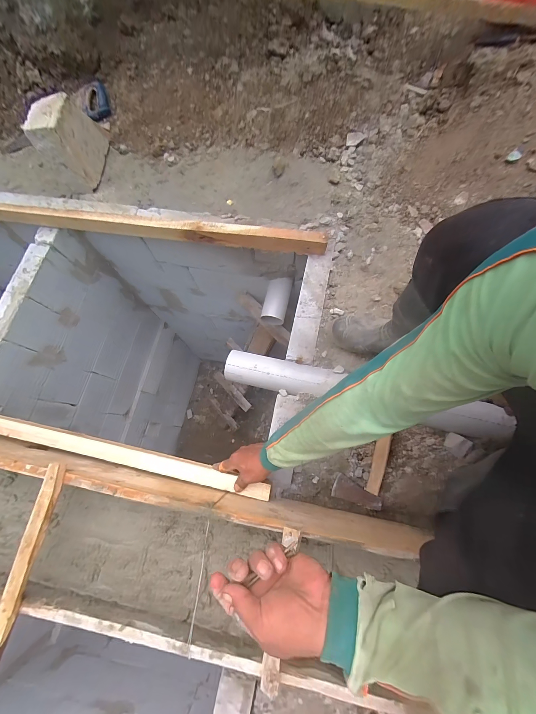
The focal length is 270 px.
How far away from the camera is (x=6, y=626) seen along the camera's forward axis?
0.450 meters

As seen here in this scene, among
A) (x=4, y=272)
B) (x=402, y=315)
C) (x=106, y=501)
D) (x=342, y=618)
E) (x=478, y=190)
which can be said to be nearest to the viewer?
(x=342, y=618)

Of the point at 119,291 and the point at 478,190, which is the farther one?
the point at 119,291

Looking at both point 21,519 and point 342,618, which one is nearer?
point 342,618

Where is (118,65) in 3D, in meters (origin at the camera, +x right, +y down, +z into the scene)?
(-0.566, -1.108, 1.027)

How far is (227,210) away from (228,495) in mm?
856

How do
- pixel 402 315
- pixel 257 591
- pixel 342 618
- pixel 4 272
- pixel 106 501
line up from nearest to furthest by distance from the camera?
1. pixel 342 618
2. pixel 257 591
3. pixel 402 315
4. pixel 106 501
5. pixel 4 272

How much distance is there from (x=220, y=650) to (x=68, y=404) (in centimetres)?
99.4

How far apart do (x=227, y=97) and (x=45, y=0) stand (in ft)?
2.341

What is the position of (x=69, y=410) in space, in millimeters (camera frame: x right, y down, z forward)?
(-797, 215, 1085)

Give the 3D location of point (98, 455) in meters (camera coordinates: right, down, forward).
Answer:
(-0.394, 0.229, 0.629)

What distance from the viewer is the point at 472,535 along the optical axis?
34.7 centimetres

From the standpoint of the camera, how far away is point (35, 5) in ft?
3.075

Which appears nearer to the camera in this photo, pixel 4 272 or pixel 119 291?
pixel 119 291

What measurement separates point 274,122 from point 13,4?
99.8 centimetres

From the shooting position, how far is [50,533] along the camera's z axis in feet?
1.827

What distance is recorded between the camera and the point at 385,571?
510mm

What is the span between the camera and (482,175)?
0.784m

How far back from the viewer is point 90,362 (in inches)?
44.84

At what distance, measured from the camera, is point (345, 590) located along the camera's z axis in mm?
276

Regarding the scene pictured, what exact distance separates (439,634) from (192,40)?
167.2 cm

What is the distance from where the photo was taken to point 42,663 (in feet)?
3.431

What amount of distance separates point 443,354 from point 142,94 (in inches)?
55.02
